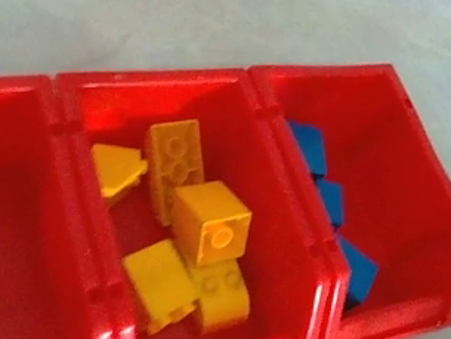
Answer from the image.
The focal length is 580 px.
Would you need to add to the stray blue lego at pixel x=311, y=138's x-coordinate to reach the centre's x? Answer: No.
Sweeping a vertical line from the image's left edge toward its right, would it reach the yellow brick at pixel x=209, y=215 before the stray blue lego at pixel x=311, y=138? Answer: Yes.
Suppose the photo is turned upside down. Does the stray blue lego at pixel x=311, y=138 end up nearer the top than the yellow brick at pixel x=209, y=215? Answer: No.
